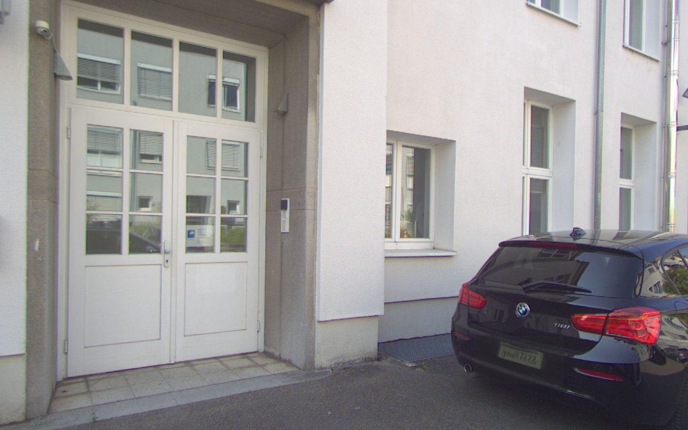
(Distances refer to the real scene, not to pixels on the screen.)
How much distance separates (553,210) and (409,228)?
9.26 feet

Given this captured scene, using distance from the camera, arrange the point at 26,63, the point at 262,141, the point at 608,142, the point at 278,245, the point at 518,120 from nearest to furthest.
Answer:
the point at 26,63 → the point at 278,245 → the point at 262,141 → the point at 518,120 → the point at 608,142

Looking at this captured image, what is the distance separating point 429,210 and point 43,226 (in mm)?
4698

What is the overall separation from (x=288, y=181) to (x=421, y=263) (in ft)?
7.42

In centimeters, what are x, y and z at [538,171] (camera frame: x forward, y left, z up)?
(797, -330, 70)

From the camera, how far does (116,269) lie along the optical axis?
4165mm

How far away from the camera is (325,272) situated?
14.6 ft

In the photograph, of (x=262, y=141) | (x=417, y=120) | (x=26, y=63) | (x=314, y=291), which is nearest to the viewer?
(x=26, y=63)

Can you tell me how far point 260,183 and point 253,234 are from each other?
1.75ft

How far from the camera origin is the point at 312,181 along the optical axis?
4469 mm

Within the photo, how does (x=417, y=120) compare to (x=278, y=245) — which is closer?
(x=278, y=245)

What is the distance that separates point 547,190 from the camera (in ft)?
26.7

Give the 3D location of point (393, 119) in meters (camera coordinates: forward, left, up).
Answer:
(5.65, -0.59, 1.12)

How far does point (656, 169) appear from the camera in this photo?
9520mm

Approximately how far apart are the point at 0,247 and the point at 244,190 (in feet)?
7.55

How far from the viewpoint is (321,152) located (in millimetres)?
4447

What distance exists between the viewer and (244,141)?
16.1 feet

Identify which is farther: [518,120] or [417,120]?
[518,120]

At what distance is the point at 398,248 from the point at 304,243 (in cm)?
206

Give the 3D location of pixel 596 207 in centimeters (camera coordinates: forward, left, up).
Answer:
(817, -437, 11)

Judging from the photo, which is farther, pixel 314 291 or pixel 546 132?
pixel 546 132

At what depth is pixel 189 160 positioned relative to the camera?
333 inches

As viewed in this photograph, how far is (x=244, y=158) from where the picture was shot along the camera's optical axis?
488 centimetres
